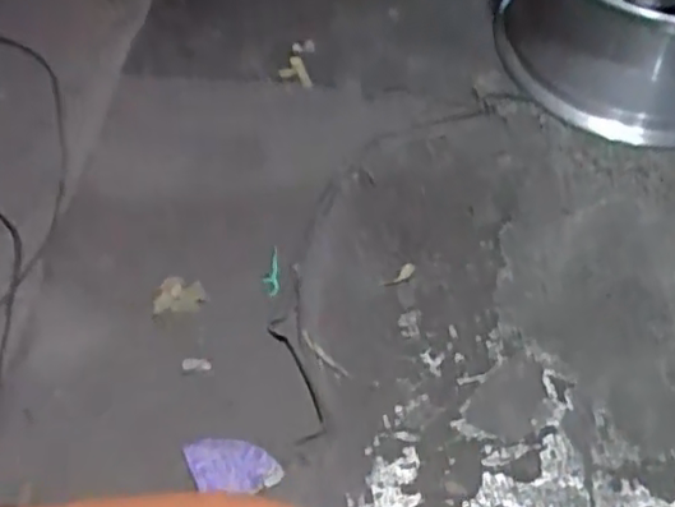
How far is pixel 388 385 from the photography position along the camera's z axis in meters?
0.855

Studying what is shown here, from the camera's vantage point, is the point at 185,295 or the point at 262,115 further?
the point at 262,115

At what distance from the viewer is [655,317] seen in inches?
35.34

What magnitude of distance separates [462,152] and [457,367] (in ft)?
1.123

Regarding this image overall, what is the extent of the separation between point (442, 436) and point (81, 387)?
1.261ft

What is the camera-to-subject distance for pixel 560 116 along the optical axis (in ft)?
3.735

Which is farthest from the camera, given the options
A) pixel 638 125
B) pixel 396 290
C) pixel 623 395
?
pixel 638 125

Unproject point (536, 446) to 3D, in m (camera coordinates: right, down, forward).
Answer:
(0.207, 0.201, 0.806)

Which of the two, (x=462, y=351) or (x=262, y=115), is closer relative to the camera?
(x=462, y=351)

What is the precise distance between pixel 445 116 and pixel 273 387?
47.7 cm

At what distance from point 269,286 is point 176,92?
32.6cm

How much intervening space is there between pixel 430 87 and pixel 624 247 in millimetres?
378

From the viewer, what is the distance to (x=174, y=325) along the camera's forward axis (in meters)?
0.911

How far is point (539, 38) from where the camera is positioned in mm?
1117

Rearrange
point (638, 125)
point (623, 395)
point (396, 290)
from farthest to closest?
point (638, 125), point (396, 290), point (623, 395)

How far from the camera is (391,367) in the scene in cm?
86.5

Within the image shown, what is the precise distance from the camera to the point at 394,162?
3.505 feet

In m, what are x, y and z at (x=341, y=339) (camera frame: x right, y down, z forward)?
(0.006, 0.094, 0.885)

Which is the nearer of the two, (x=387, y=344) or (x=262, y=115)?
(x=387, y=344)

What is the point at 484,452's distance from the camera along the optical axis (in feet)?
2.653

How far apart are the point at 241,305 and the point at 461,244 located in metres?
0.276

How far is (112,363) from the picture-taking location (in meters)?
0.896

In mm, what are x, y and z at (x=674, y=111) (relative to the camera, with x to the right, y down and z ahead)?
(493, -208, 1124)
